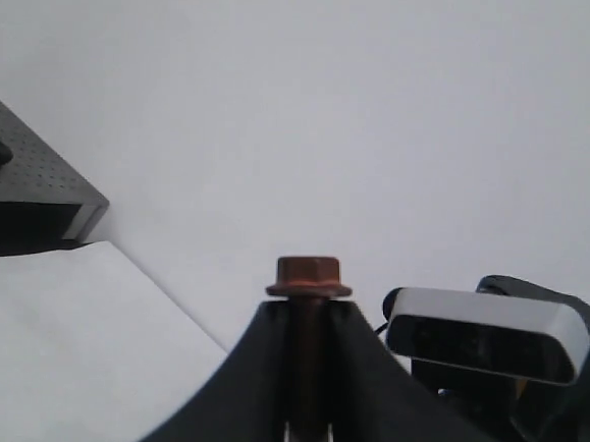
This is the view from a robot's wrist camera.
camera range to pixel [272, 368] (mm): 87
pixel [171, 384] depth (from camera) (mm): 642
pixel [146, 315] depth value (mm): 734
